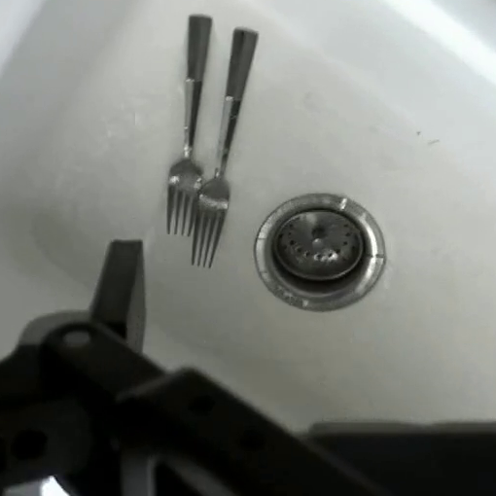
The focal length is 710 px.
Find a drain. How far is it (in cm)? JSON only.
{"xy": [320, 259], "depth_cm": 63.6}
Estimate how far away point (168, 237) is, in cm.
63.0
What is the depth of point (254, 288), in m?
0.643
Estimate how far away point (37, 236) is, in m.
0.634
